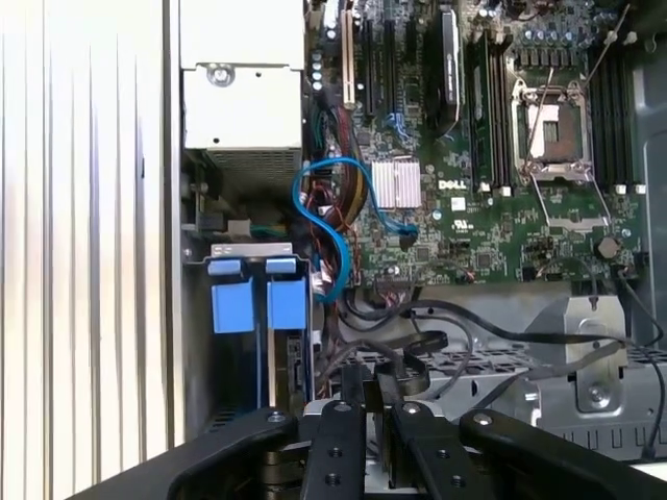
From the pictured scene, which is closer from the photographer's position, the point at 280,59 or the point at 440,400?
the point at 280,59

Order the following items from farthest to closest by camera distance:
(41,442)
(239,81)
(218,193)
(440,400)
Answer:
(41,442) → (440,400) → (218,193) → (239,81)

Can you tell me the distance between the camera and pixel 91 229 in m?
0.356

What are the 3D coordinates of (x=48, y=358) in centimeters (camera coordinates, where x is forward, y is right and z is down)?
(35.0, -24.4, 8.9)

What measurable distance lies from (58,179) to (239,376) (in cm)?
23.2

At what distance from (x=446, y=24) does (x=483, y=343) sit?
0.900ft

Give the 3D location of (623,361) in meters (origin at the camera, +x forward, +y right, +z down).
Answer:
(0.306, 0.218, 0.080)

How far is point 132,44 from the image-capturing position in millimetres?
372

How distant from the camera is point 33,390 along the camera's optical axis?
0.343m

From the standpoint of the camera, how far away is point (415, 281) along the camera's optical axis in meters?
0.371

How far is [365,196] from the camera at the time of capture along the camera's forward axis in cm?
31.3

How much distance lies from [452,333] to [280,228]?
0.639 ft

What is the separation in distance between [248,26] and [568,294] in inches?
14.53

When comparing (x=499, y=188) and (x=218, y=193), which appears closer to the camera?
(x=218, y=193)

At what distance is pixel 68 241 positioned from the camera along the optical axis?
35.3 cm

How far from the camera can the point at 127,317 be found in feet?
1.170

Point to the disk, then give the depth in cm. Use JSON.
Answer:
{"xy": [289, 304], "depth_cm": 22.7}

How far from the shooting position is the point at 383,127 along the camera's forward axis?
0.376 meters
